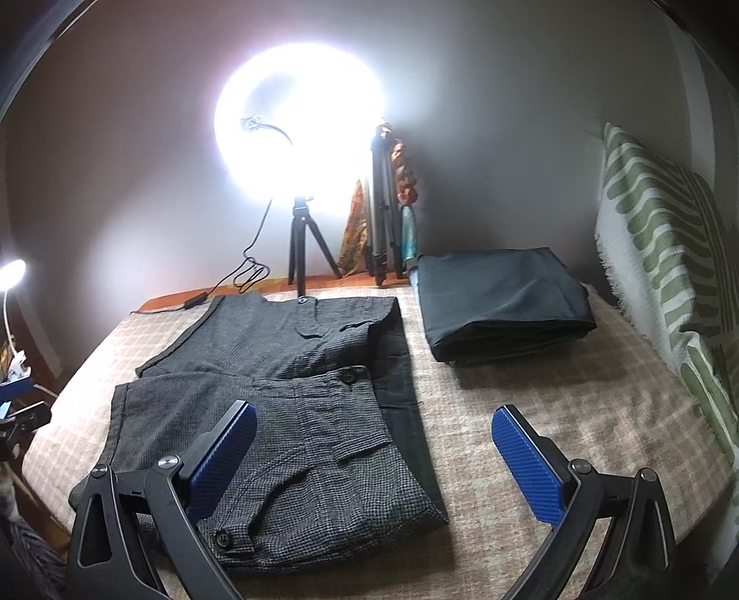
What depth does the camera see the point at (297,175) at? Use a full sentence.
From where the picture was taken, the point at (297,175) is about 481 millimeters away.
Depth of the point at (455,331) from the viewer? Use a full sentence.
The point at (455,331) lies at roughly 321 millimeters from the camera.
What's the range from the camera to the point at (211,283)? Use a full sentence.
The point at (211,283) has a depth from the camera of 671 millimeters.
Give me the direct distance from the point at (297,175) to the point at (326,555). Use a full sentence.
The actual distance between the point at (297,175) and the point at (326,555) is close to 558 millimeters.
what's the gap in depth from the point at (326,555) to the point at (276,323)
Use a full sentence.
The additional distance from the camera to the point at (276,323), beyond the point at (326,555), is 284 millimeters.
